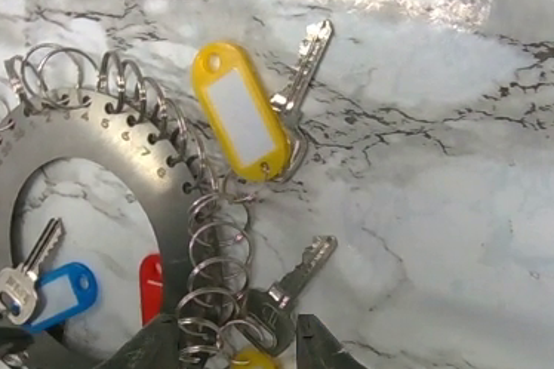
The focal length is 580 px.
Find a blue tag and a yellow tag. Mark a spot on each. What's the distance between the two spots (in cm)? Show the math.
Blue tag: at (68, 291), depth ≈ 25.6 cm
Yellow tag: at (249, 132), depth ≈ 19.6 cm
Offset across the image ≈ 9.9 cm
Depth offset = 25.6 − 19.6 = 6.0 cm
Distance = √(offset across the image² + depth offset²) = √(9.9² + 6.0²) = 11.6 cm
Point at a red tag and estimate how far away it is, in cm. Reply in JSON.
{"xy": [151, 270], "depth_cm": 23.1}
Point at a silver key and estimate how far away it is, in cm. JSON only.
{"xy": [270, 306], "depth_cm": 21.3}
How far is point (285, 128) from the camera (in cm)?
19.2
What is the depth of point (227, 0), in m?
0.190
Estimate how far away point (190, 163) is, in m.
0.211
